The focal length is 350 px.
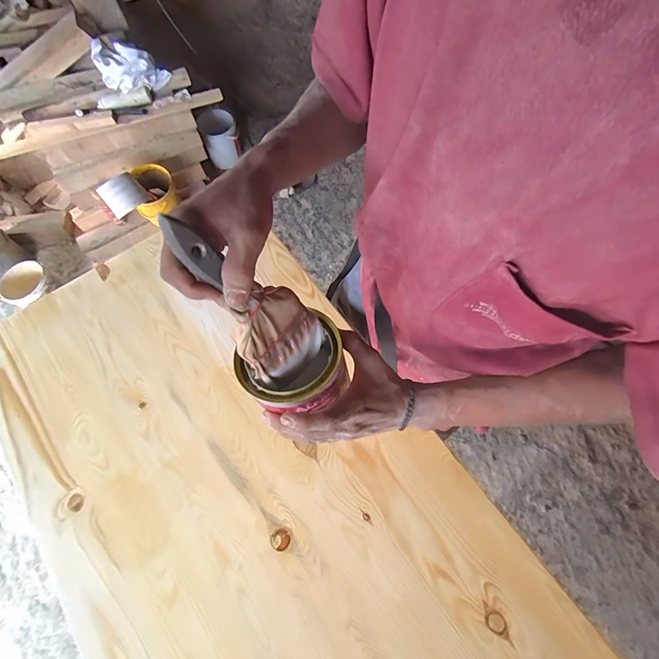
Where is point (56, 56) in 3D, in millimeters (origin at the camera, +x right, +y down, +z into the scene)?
(-1018, -1016, 1310)

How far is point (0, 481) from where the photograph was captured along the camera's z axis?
4.259 ft

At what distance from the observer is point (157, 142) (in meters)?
1.463

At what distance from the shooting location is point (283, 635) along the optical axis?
0.499 meters

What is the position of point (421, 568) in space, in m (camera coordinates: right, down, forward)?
(0.137, 0.354, 0.520)

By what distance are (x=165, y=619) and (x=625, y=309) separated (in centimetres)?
66.1

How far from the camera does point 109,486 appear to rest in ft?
1.834

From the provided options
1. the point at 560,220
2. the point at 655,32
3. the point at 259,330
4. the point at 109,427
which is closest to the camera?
the point at 655,32

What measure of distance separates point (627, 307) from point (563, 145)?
0.351ft

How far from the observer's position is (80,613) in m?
0.508

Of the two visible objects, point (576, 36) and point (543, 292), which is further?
point (543, 292)

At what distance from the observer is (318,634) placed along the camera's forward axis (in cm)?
49.8

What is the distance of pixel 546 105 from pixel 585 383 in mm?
278

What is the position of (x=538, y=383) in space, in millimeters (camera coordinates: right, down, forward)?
(211, 54, 355)

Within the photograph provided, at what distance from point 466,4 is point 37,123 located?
176.5 centimetres

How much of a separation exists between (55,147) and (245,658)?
1.717m

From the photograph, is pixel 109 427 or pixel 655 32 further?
pixel 109 427

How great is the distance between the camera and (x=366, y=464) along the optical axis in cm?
56.8

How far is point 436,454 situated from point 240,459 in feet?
1.041

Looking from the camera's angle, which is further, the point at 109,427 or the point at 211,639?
the point at 109,427

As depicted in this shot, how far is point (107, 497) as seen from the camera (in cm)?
55.2

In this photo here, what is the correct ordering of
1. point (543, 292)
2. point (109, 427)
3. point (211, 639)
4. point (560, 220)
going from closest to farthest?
point (560, 220), point (543, 292), point (211, 639), point (109, 427)

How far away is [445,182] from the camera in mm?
235
